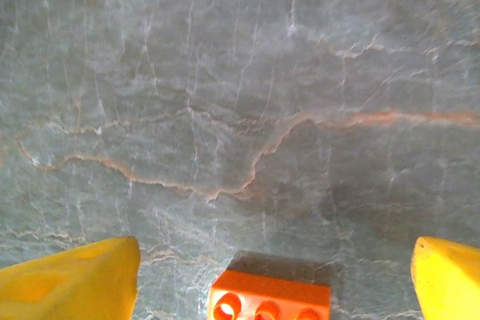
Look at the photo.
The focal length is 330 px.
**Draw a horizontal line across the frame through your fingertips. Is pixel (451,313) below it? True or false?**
True

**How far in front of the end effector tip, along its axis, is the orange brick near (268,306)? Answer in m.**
0.016 meters

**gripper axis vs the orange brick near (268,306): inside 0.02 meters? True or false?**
False

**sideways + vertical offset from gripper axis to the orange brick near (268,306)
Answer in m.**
Left by 0.003 meters, then down by 0.045 meters

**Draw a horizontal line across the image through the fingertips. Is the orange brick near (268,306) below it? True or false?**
True

